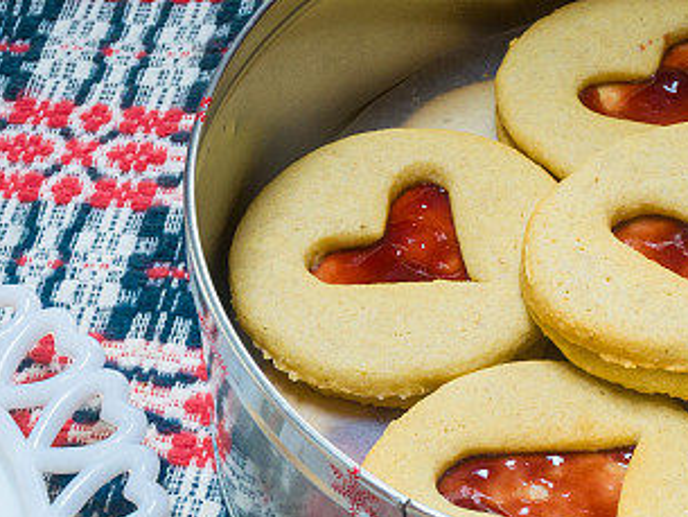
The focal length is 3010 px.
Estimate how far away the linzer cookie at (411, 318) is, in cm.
56.5
